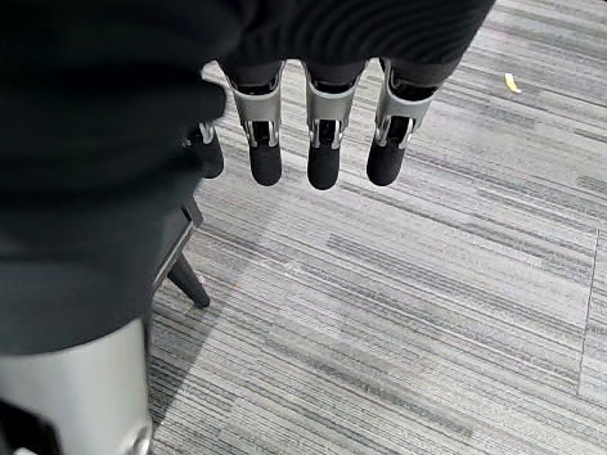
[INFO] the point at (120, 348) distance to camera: 7 centimetres
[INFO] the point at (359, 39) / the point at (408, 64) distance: 2 centimetres
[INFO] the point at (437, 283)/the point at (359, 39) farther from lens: The point at (437, 283)
